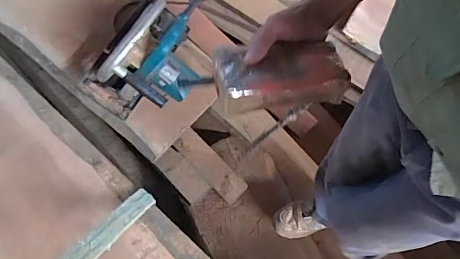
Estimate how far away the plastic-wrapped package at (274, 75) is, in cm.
50.1
